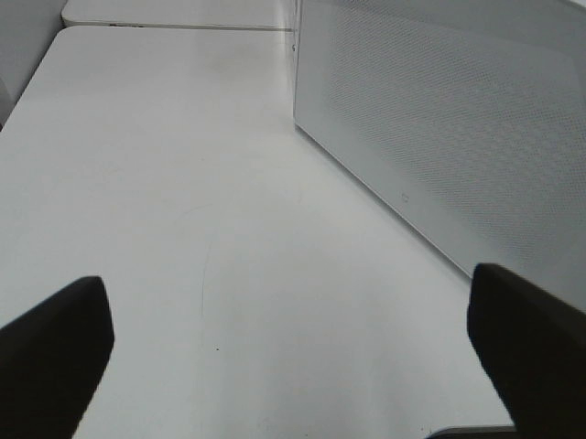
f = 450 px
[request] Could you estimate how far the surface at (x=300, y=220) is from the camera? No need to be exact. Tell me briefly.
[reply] About 46 centimeters from the camera.
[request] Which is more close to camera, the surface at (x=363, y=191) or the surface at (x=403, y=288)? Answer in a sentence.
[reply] It looks like the surface at (x=403, y=288) is nearer.
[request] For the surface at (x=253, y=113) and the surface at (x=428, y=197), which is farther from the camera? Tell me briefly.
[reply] The surface at (x=253, y=113).
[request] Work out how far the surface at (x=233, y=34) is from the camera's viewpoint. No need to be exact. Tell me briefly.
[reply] 69 centimeters from the camera.
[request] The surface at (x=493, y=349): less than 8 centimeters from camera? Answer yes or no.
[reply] No
